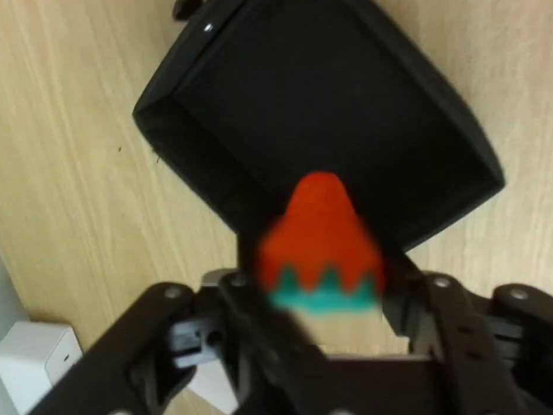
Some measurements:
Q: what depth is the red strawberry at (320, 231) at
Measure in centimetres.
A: 14.8 centimetres
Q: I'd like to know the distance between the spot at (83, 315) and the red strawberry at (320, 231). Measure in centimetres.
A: 41.5 centimetres
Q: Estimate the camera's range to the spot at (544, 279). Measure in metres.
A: 0.303 metres
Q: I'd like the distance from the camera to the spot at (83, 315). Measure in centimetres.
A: 47.2 centimetres
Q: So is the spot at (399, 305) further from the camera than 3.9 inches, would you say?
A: yes
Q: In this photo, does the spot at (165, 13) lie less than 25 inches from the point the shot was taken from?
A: yes
